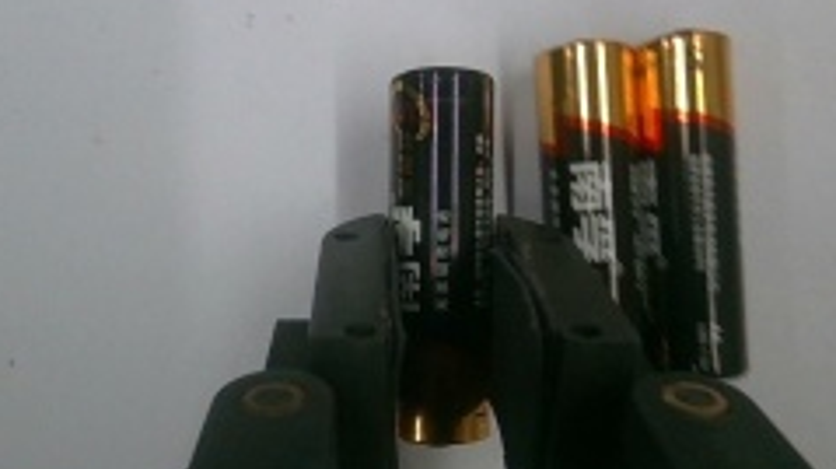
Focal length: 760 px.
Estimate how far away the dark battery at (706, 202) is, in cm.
10.9
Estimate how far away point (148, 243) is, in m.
0.12
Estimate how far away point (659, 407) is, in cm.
7.1
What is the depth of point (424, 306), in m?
0.10
